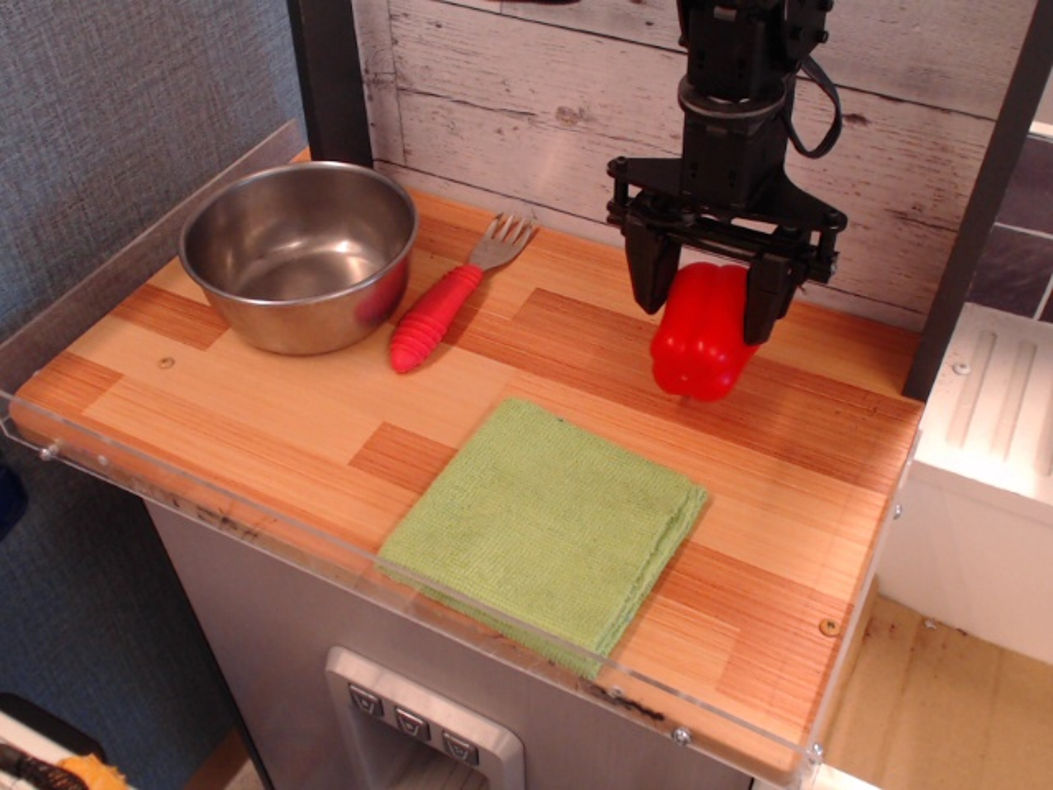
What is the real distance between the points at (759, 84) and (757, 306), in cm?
9.5
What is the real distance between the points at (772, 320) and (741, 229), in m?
0.040
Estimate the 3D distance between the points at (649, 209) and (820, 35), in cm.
9.6
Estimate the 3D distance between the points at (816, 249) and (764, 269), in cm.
2.2
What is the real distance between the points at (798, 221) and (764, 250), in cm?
2.2
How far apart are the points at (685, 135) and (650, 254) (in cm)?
6.0
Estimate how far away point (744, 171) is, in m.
0.385
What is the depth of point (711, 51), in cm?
36.1
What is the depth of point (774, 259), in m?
0.400
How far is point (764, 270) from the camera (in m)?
0.405
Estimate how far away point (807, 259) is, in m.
0.402
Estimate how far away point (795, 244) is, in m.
0.400
